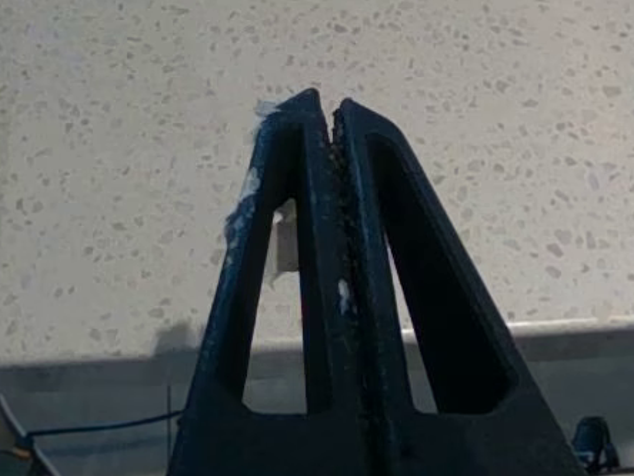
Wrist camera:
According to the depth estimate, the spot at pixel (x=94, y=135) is 11.6 inches from the camera.
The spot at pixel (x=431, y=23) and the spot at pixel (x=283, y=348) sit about 4.8 inches from each other.
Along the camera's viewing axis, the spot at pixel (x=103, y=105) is 11.8 inches out.
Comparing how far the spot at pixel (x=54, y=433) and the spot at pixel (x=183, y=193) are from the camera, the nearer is the spot at pixel (x=183, y=193).
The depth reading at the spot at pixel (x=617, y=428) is 46.9 inches.
